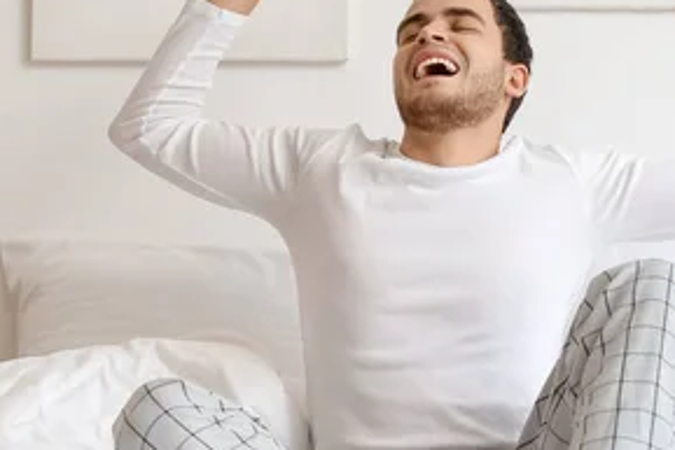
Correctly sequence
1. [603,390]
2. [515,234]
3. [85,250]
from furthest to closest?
[85,250] > [515,234] > [603,390]

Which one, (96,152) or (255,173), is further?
(96,152)

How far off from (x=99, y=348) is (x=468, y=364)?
0.57 meters

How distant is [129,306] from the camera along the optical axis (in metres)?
2.73

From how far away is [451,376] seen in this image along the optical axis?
6.80 ft

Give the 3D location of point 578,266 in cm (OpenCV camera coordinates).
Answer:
(32, 6, 219)

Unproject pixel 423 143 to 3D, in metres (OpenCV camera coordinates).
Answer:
(0.12, -0.11, 2.25)

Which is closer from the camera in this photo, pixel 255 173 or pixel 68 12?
pixel 255 173

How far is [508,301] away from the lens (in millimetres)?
2100

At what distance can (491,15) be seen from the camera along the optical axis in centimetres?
235

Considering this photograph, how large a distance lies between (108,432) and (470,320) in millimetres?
505

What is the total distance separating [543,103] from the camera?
2880mm

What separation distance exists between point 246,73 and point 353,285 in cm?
88

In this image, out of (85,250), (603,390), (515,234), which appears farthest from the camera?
(85,250)

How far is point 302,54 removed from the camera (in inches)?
114

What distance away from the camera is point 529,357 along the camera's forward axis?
2.10 m

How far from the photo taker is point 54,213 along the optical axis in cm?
295

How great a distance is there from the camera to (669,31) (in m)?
2.87

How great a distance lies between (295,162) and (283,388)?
1.04 feet

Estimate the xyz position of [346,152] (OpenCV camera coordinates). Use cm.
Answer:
(1, -10, 225)

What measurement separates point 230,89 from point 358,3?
0.28m

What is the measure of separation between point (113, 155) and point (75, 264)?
0.76 ft

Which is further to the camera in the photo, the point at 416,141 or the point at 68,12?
the point at 68,12
